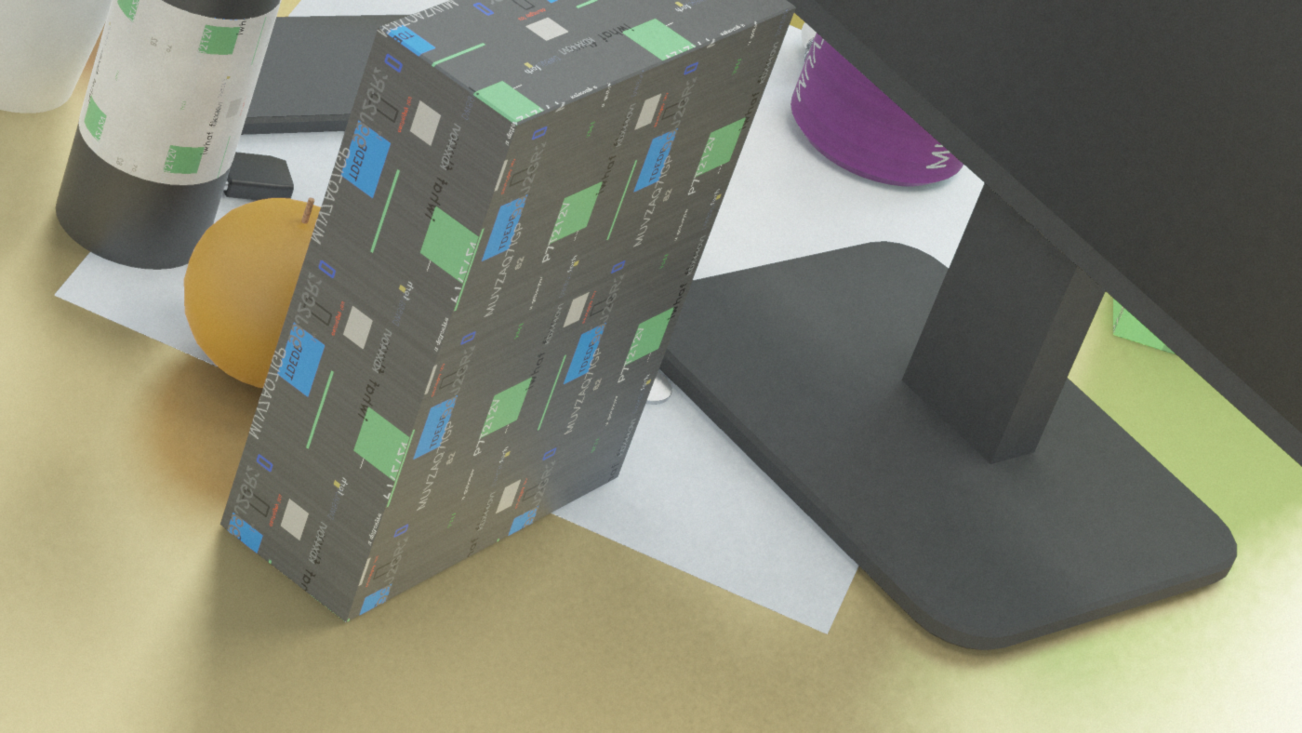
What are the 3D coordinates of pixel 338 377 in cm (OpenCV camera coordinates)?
(-10.7, 0.4, 151.4)

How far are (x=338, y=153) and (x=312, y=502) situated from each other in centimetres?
13.2

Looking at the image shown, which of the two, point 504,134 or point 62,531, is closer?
point 504,134

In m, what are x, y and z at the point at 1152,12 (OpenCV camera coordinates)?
(0.183, -0.129, 1.618)

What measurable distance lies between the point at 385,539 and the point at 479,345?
0.264 ft

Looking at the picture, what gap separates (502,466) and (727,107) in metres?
0.151

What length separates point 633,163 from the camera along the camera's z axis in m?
1.519

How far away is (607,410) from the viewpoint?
1.624m

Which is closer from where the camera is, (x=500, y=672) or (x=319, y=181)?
(x=500, y=672)

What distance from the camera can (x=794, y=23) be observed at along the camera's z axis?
237.9cm

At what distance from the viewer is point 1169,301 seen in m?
1.636

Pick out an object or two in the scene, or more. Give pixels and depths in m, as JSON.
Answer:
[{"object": "box", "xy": [492, 278], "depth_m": 1.482}]

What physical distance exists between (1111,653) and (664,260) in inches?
9.47

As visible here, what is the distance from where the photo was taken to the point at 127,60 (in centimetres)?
163.9

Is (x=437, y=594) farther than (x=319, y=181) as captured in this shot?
No

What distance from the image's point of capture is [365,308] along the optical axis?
4.910 ft

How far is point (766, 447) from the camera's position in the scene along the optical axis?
5.569 feet

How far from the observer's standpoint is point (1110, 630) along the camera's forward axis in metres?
1.687
